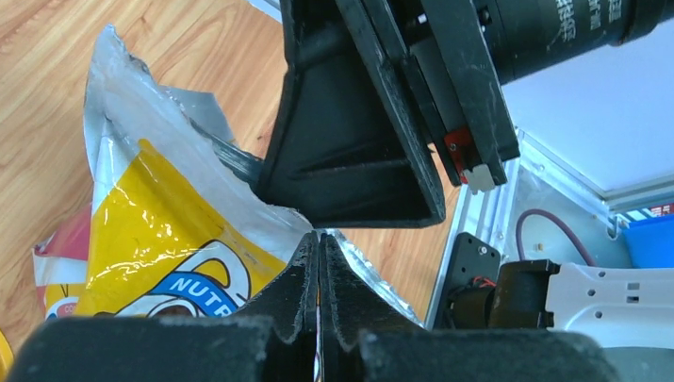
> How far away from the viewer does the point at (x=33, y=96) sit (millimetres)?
355 mm
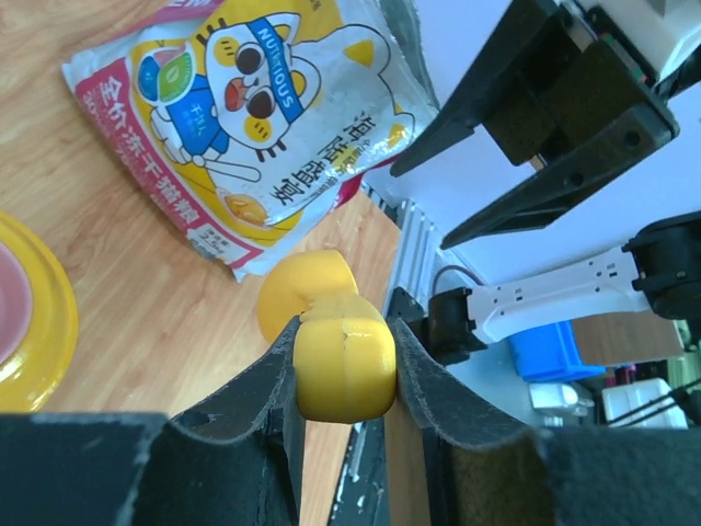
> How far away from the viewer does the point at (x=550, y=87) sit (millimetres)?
257 mm
